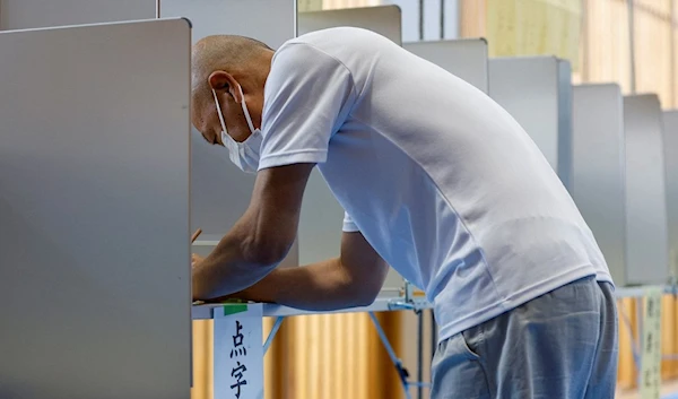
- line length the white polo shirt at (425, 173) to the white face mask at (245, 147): 1.5 ft
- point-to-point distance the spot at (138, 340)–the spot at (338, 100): 1.7 ft
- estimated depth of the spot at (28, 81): 8.8 ft
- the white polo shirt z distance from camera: 8.6 ft
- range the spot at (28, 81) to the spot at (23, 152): 0.4 ft
